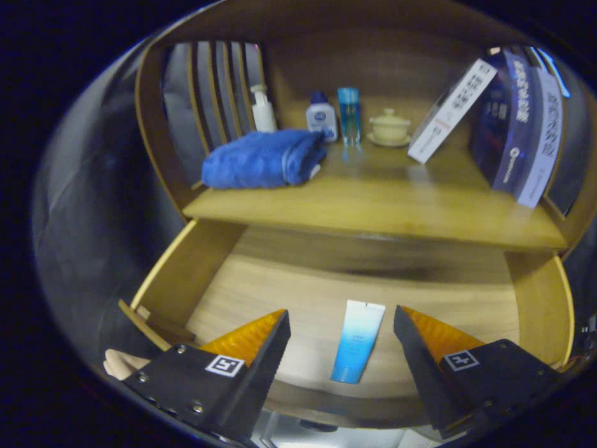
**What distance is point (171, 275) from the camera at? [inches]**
The camera is 9.7 in from point (171, 275).

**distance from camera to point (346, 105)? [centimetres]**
Approximately 32.4 cm.

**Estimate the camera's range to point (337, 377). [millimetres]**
Maybe 164 mm.

